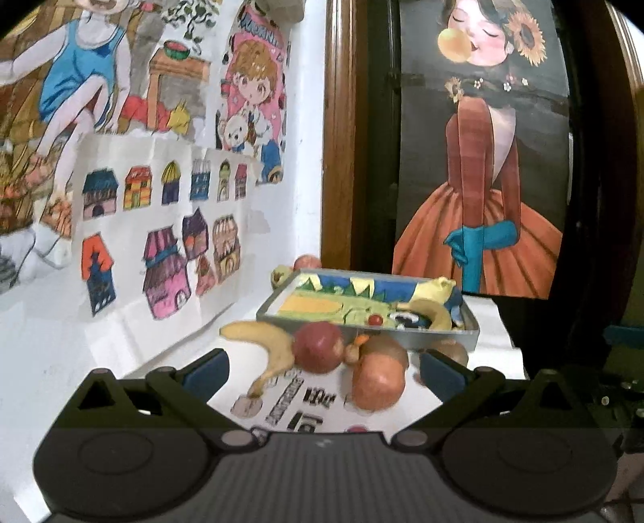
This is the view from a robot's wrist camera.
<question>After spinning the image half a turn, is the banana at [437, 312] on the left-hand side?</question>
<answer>yes</answer>
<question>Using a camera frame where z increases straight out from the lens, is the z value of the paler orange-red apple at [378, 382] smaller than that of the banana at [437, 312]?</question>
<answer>yes</answer>
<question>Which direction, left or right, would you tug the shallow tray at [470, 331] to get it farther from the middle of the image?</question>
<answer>right</answer>
